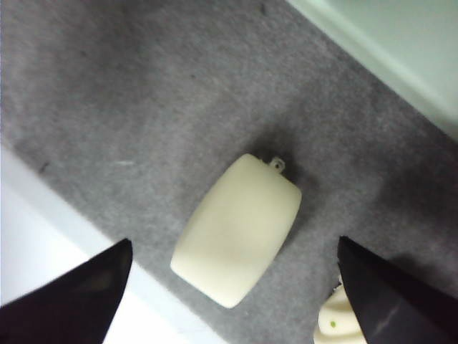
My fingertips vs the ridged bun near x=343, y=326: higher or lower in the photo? higher
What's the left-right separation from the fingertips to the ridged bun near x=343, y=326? right: 0.045 m
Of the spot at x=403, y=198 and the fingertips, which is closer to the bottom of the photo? the fingertips
